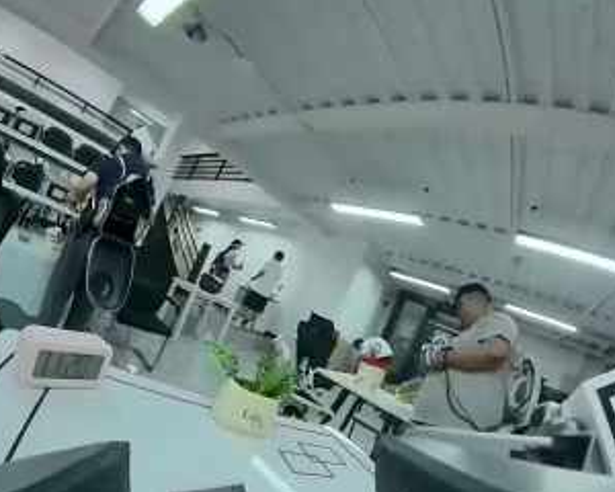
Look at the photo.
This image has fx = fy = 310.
Q: Determine whether the spot at pixel <187, 454> or the spot at pixel <345, 138> is closer to the camera.
A: the spot at pixel <187, 454>
Q: how far is the spot at pixel <396, 39> from the spot at pixel <345, 138> in real life
A: ~4.5 feet
Q: From the spot at pixel <413, 138>, how far is the spot at pixel <132, 191>?
A: ~8.1 feet
Q: How far away from the viewer does the spot at pixel <48, 285> sit?
A: ~5.2 feet
Q: Quick one: depth of the spot at pixel <396, 39>?
A: ~6.5 feet
Q: is the camera less than 20 feet away from the spot at pixel <275, 85>
True or false?
A: true
Q: Depth estimate for the spot at pixel <413, 138>, please.
A: ~9.5 feet
